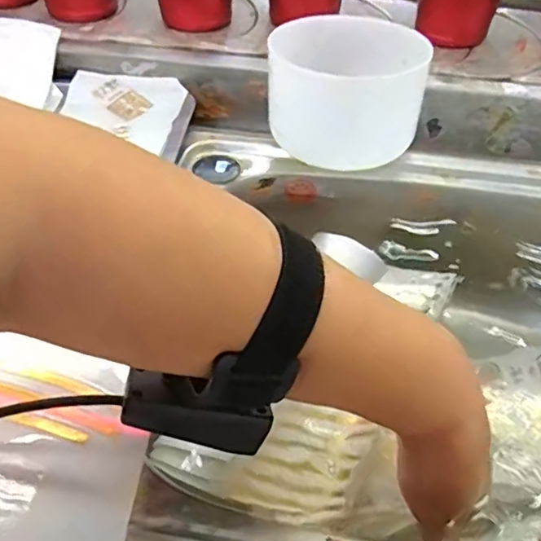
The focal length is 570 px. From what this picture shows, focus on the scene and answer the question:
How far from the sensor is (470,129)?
1.705ft

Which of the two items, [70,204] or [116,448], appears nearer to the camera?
[70,204]

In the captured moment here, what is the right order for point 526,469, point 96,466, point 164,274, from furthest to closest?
point 526,469
point 96,466
point 164,274

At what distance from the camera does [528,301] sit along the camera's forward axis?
48.5 cm

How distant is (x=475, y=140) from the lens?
1.723ft

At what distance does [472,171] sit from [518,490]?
24.5cm

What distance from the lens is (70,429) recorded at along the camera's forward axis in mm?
286

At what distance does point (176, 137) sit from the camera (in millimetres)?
473

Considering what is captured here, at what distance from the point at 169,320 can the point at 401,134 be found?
0.291 metres

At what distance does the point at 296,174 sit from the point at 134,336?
29.5 cm

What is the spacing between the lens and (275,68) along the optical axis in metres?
0.418

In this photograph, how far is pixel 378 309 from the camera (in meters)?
0.240

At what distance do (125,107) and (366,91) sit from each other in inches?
9.55

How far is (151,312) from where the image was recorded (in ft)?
0.656

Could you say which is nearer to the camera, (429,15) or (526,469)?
(526,469)

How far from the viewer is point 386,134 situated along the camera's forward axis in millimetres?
421

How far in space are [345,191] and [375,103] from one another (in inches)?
3.89

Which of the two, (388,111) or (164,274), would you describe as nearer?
(164,274)

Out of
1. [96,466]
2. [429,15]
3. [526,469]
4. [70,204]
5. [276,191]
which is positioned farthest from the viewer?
[429,15]

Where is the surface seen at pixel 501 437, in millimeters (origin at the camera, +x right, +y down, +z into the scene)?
(162, 117, 397)

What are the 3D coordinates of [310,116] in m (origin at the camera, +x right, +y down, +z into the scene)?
(0.029, -0.112, 0.411)

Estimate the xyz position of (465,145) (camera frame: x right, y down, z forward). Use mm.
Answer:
(183, -117, 531)

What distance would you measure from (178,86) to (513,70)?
32.5 cm
